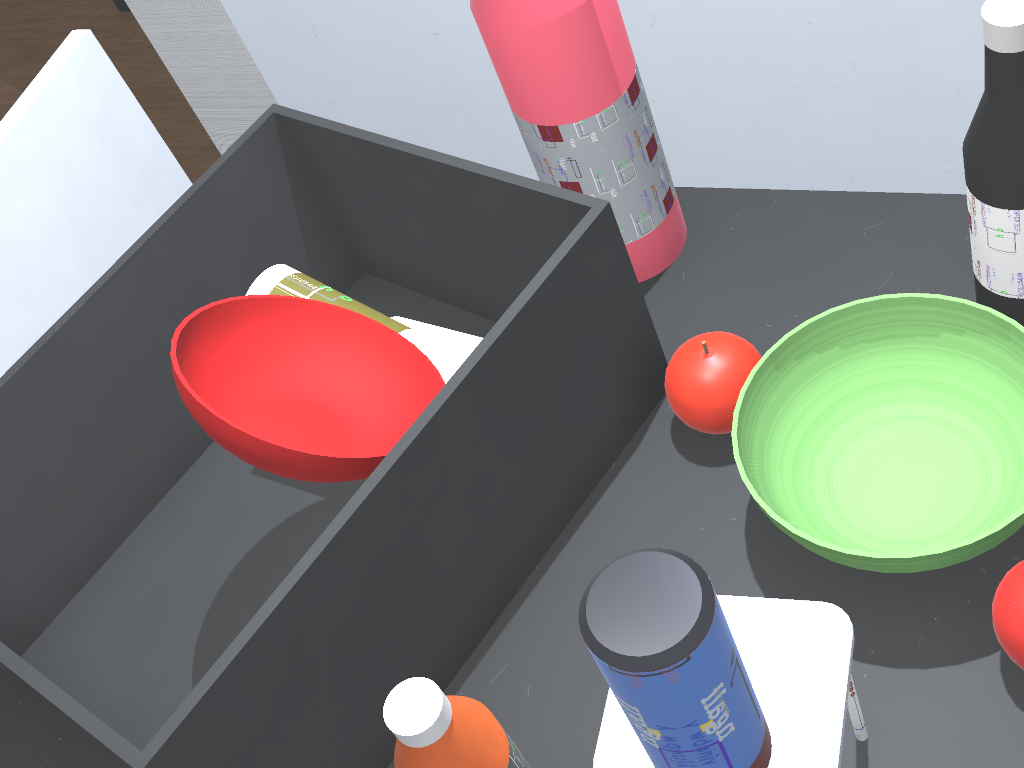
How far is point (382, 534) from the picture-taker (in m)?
0.728

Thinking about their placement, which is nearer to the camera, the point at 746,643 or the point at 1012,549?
the point at 746,643

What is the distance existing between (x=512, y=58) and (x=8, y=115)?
483mm

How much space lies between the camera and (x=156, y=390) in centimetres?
95.7

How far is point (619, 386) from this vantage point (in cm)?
86.4

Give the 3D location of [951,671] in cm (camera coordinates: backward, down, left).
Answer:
(-73.0, 15.4, -23.6)

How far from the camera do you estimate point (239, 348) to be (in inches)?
32.71

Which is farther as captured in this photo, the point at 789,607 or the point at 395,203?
the point at 395,203

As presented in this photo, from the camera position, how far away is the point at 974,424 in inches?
31.94

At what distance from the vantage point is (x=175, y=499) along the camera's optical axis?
988 mm

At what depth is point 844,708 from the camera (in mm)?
606

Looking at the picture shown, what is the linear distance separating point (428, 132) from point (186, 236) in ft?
1.308

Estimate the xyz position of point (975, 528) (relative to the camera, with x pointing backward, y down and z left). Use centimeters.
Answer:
(-76.8, 8.1, -26.1)

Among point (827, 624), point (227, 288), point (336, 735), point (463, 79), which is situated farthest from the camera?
point (463, 79)

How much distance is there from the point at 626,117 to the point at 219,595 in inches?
16.45

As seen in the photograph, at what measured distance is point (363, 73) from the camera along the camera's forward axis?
124.7 centimetres

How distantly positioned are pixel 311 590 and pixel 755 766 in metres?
0.244

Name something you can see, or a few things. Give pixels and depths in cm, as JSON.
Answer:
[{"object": "can", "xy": [673, 662], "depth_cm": 49.8}]
